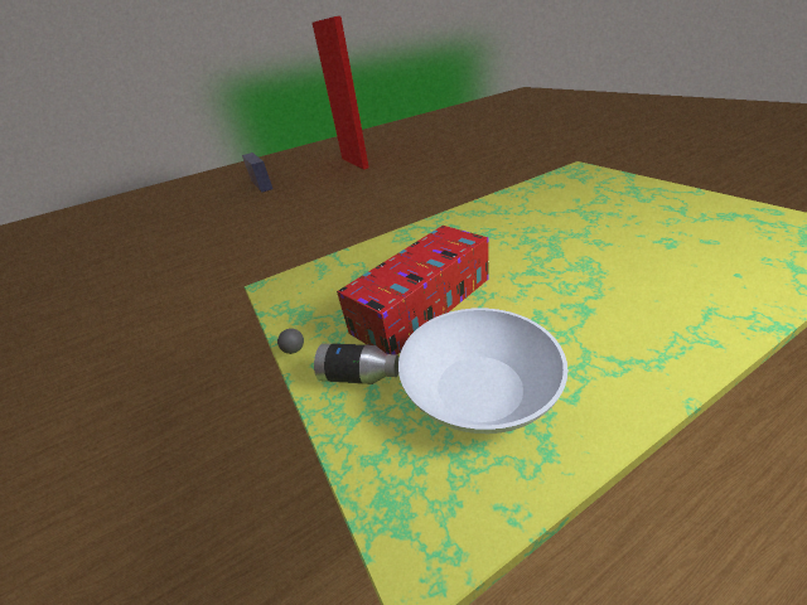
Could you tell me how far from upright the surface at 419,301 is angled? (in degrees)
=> About 0°.
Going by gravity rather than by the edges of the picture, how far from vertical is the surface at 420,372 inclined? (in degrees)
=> About 43°.
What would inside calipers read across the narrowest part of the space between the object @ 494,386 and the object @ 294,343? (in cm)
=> About 18.1 centimeters.
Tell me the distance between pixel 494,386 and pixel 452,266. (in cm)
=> About 19.7 centimeters.
